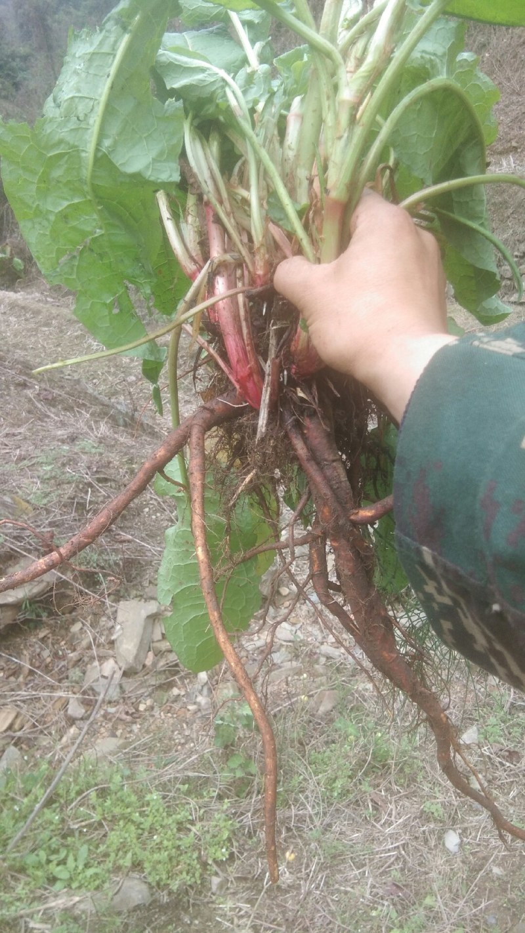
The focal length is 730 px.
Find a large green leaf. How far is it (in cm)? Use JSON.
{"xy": [451, 154], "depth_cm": 41.1}
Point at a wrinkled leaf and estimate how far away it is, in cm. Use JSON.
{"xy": [188, 579], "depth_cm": 50.3}
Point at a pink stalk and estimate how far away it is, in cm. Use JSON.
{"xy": [231, 321], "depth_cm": 40.6}
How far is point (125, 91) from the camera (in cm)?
38.0
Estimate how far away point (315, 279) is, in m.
0.355
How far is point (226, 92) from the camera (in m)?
0.393
